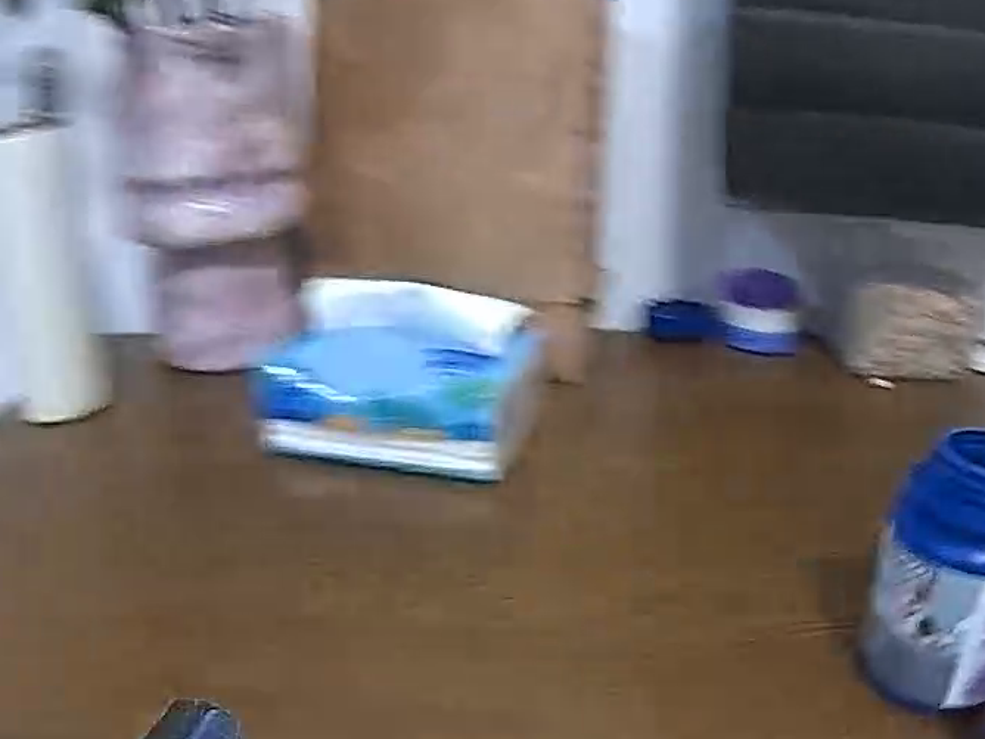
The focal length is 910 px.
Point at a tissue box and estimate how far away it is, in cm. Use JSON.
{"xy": [404, 393], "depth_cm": 44.4}
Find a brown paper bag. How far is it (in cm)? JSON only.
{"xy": [463, 142], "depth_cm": 55.3}
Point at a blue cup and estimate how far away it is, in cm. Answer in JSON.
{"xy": [960, 573], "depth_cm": 29.3}
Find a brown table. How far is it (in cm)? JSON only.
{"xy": [574, 629], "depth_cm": 36.2}
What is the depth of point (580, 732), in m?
0.311
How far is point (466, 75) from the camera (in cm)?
54.0
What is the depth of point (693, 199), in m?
0.659
